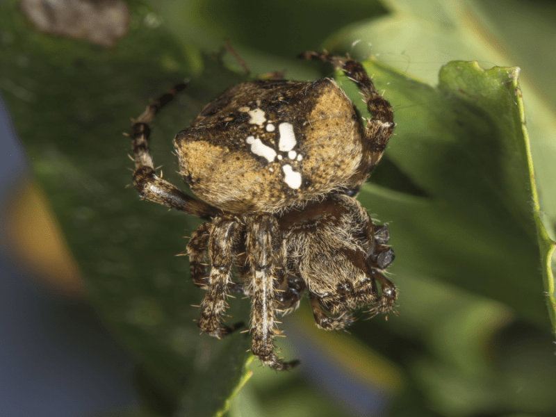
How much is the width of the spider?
The width across the spider works out to 1.5 cm.
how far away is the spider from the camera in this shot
The spider sits 4.2 cm from the camera.
